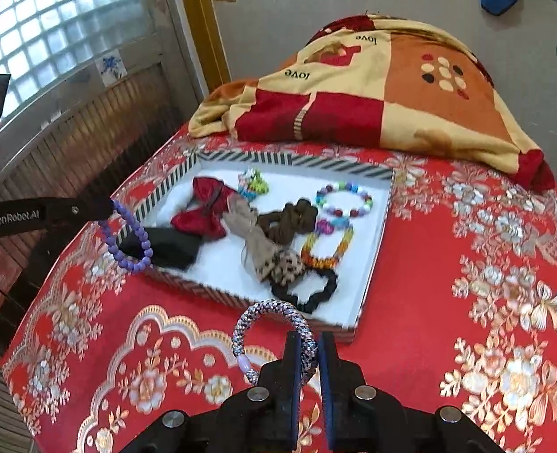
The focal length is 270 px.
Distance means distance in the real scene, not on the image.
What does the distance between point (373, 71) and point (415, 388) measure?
0.546m

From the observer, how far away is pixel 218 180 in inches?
15.25

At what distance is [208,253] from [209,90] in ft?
2.398

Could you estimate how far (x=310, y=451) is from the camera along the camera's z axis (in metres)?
0.159

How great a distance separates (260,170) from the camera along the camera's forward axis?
0.428 meters

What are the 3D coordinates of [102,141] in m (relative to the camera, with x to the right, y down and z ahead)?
(-0.448, -0.233, 0.572)

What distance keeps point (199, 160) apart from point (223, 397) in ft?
1.260

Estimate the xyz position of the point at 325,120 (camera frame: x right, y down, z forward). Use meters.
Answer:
(0.076, -0.182, 0.439)

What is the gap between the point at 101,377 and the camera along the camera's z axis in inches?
9.17

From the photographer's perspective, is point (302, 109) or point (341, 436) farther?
point (302, 109)

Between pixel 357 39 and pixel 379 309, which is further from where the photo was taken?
pixel 357 39

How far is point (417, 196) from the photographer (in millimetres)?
338

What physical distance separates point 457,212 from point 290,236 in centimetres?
22.2

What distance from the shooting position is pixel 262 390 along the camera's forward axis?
77 mm

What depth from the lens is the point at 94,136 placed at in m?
0.545

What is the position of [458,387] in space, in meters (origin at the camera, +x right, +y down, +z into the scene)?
(0.152, 0.132, 0.165)

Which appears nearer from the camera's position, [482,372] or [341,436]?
[341,436]

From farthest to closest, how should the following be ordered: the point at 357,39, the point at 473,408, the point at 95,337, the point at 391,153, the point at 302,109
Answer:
the point at 357,39
the point at 302,109
the point at 391,153
the point at 95,337
the point at 473,408

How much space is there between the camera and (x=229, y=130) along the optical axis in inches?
21.37

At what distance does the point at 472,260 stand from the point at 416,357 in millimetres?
138

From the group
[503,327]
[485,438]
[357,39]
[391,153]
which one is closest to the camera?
[485,438]

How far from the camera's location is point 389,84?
0.447 metres

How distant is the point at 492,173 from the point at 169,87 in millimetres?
843
